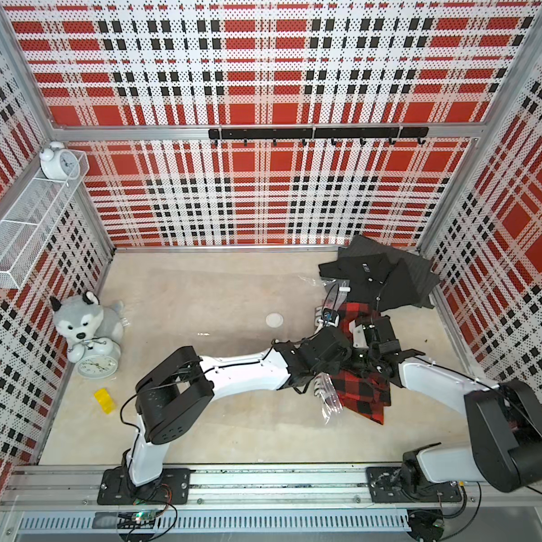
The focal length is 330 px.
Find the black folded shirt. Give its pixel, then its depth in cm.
(381, 276), 111.2 cm
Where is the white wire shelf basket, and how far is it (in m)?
(5, 259), 0.696 m
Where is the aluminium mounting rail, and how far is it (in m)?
(28, 487), 0.788 m
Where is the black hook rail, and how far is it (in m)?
(391, 133), 0.899 m
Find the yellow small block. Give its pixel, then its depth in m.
(106, 403), 0.840 m
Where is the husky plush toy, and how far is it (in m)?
(81, 318), 0.824 m
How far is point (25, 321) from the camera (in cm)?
82.3
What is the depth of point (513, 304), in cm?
85.1
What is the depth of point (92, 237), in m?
1.174
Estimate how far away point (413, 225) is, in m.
1.217
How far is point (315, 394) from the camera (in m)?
0.864
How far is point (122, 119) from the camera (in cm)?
90.3
